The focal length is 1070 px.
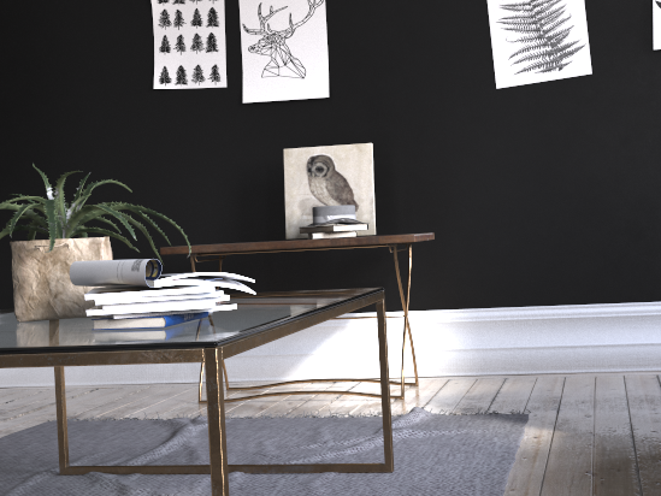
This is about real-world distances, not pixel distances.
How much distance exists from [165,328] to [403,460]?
143cm

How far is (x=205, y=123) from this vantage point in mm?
5573

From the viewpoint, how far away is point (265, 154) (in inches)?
216

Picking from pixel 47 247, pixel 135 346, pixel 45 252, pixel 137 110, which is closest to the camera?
pixel 135 346

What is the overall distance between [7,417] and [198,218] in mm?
1402

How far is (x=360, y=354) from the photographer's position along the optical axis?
17.6 ft

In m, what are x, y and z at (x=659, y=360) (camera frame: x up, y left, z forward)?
(-0.53, -1.56, 5.00)

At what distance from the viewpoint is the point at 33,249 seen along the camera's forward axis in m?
2.57

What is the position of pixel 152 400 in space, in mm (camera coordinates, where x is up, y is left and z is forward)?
(-711, 830, 5055)

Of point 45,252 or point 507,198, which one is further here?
point 507,198

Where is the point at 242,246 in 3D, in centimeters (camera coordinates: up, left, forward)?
(1, 38, 469)

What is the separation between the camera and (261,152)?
5.50 meters

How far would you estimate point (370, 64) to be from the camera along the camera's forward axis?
211 inches

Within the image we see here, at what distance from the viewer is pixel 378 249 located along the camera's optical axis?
5.37m

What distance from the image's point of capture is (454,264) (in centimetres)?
527

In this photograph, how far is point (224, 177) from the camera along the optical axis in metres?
5.56

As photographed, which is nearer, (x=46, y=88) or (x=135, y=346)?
(x=135, y=346)

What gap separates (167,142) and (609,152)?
2264 millimetres

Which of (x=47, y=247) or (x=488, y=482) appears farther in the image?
(x=488, y=482)

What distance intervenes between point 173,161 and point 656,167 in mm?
2450

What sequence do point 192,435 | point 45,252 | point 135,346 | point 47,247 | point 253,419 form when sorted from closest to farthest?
point 135,346 < point 45,252 < point 47,247 < point 192,435 < point 253,419

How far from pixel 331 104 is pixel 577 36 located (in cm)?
126

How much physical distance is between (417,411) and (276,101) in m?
2.04
